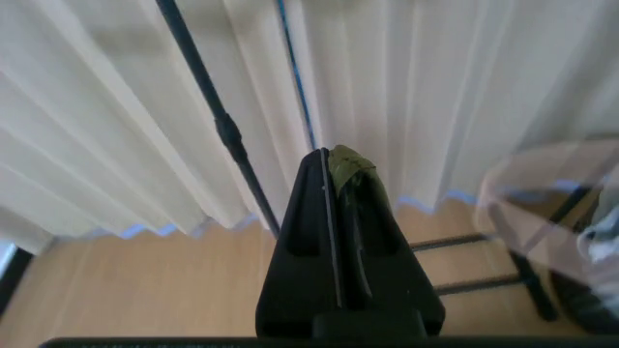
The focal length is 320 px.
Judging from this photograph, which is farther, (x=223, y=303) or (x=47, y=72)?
(x=223, y=303)

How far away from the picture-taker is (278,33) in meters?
0.62

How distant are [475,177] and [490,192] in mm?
128

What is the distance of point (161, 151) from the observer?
3.214ft

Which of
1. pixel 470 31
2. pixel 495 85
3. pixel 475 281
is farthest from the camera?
pixel 475 281

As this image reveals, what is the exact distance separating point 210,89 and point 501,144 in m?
0.87

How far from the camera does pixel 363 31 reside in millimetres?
654

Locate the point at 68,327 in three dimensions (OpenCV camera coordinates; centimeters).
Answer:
(-90.5, 59.4, 119.0)

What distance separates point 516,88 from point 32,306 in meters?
1.87

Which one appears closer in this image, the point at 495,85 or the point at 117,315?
the point at 495,85

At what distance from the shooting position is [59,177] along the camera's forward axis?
1058mm

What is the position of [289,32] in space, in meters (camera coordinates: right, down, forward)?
(-0.032, -0.278, 0.625)

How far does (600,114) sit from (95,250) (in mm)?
1858

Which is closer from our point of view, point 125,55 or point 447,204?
point 125,55

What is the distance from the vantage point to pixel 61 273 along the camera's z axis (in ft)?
4.38

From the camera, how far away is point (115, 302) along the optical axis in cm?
121.6

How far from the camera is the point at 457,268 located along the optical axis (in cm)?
107.3

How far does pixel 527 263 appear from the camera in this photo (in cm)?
102.0

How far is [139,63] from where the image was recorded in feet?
2.29

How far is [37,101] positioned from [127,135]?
0.21 metres

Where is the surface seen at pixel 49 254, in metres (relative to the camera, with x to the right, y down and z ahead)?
(-1.147, 0.373, 1.401)

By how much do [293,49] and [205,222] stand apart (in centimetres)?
93.3

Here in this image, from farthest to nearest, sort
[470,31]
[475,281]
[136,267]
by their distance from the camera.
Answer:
[136,267]
[475,281]
[470,31]
